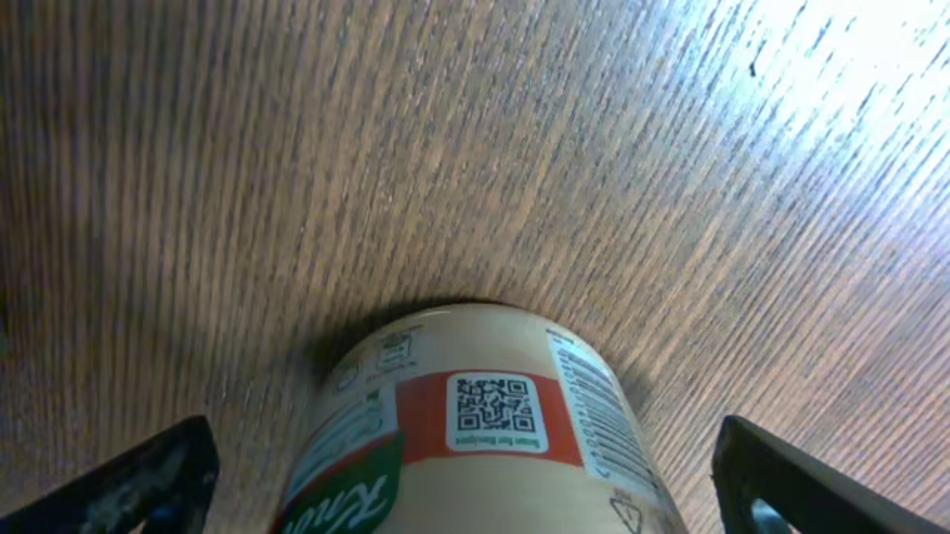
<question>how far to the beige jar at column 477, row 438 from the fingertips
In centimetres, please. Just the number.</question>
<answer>3.7</answer>
